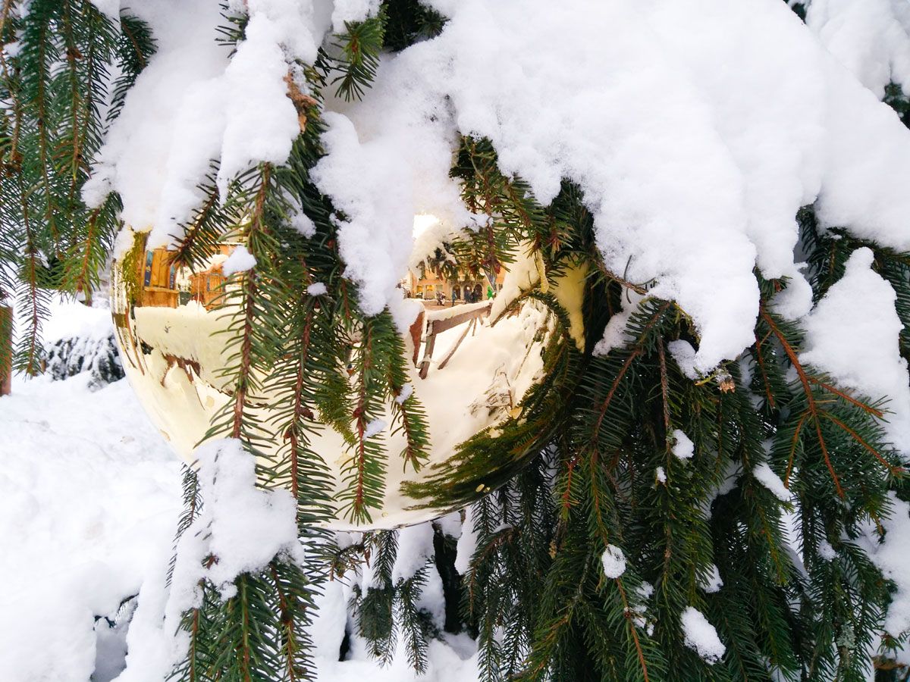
**Which of the clump of snow on branch at <231, 524> and the large reflective christmas ball ornament at <438, 348> is the camera farther from?
[A] the clump of snow on branch [B] the large reflective christmas ball ornament**
[B] the large reflective christmas ball ornament

